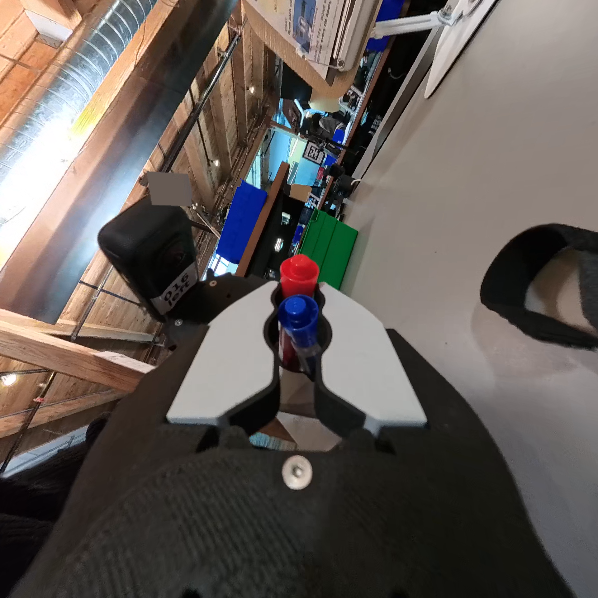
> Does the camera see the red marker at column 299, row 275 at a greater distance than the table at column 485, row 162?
no
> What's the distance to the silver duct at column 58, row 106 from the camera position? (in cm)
173.0 centimetres
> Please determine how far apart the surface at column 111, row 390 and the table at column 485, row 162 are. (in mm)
6306 millimetres
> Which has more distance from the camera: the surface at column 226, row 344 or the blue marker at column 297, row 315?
the blue marker at column 297, row 315
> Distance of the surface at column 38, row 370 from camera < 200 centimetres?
no
